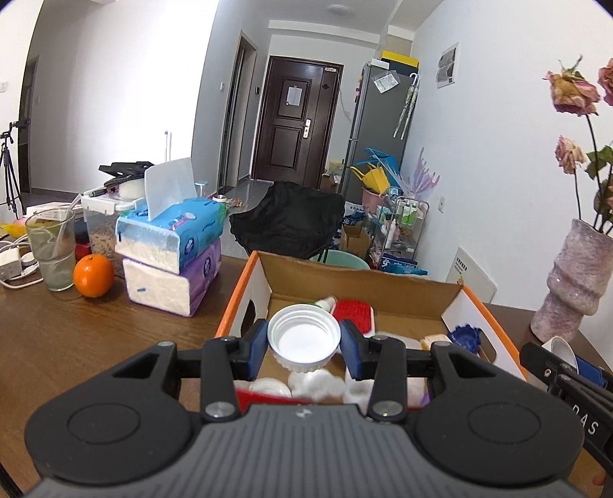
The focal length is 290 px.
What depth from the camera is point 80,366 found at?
0.220m

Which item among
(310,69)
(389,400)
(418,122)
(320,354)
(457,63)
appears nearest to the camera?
(389,400)

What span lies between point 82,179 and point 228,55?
7.160ft

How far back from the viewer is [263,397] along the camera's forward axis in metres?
0.183

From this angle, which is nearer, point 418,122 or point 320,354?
point 320,354

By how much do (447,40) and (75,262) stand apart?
102.75 inches

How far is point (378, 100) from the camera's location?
2.475 metres

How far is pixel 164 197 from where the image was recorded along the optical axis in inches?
12.37

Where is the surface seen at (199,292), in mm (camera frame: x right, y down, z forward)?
(-140, 49, 362)

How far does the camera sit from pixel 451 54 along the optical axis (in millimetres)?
1480

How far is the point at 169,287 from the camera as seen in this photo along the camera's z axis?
0.322 m

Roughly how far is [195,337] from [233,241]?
207.8cm

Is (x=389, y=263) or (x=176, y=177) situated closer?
(x=176, y=177)

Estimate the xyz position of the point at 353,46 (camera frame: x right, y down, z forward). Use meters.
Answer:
(0.751, -3.221, 3.518)

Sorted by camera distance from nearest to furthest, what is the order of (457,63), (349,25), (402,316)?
1. (402,316)
2. (457,63)
3. (349,25)

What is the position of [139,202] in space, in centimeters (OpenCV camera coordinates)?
(-22.7, -7.3, 34.3)

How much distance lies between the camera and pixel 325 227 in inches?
60.86

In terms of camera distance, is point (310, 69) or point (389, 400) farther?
point (310, 69)

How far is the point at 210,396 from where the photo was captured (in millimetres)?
64

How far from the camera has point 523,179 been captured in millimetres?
869

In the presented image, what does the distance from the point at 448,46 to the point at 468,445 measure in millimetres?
2512

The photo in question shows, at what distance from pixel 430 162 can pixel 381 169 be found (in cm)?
56.5

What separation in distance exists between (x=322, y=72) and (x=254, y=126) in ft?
4.520
